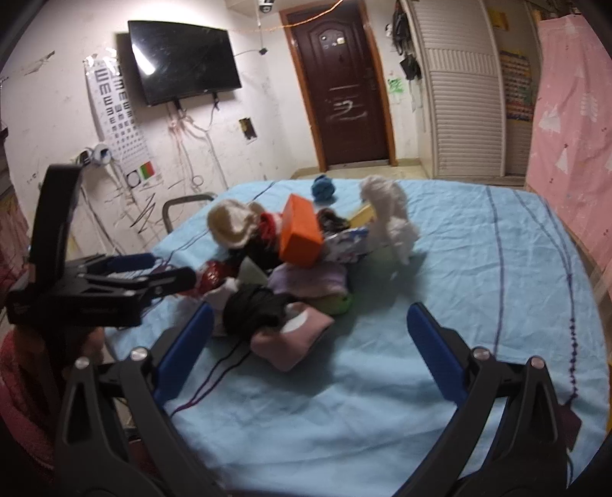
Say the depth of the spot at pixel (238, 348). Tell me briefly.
Depth: 15.6 cm.

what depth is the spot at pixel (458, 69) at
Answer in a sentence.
It's about 121.2 cm away.

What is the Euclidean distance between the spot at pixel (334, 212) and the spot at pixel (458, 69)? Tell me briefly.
roughly 205.6 cm

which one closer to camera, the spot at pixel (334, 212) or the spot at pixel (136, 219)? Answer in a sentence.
The spot at pixel (334, 212) is the nearer one.

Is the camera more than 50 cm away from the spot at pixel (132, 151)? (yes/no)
yes

